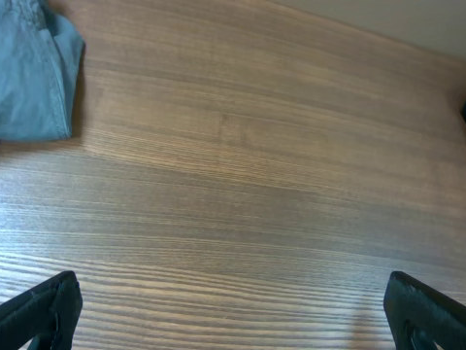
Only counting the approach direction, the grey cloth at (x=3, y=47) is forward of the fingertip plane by 27.2 cm.
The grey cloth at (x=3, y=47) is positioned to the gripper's left.
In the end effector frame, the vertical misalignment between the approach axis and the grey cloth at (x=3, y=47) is 5.0 cm up.
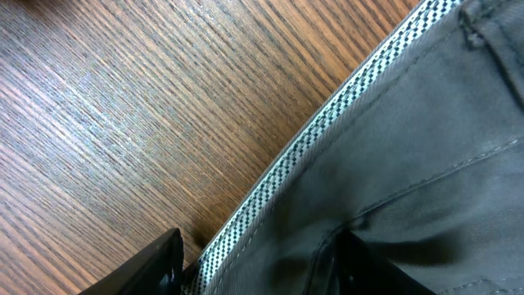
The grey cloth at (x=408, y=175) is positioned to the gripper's right.
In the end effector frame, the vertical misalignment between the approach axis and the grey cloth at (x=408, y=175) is 2.5 cm up.
